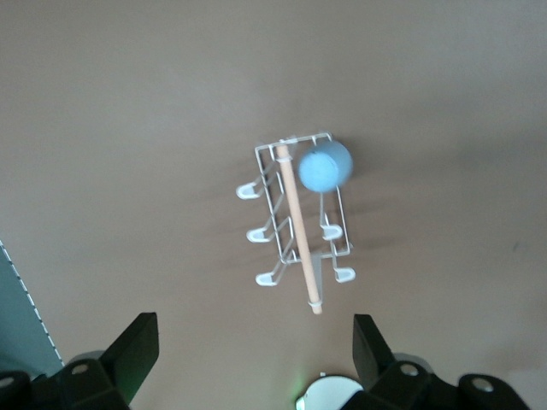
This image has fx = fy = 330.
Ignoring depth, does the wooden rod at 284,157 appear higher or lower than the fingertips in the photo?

Higher

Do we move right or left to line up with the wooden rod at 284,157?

Right

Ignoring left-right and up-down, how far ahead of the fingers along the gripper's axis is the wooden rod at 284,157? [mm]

268 millimetres

